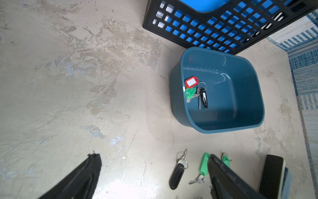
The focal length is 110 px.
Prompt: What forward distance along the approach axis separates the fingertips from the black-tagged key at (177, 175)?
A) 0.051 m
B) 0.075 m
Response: B)

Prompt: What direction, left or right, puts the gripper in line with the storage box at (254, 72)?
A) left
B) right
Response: B)

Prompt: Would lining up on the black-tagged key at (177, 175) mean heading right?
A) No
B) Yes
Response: B)

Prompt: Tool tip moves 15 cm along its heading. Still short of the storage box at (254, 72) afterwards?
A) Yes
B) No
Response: A)

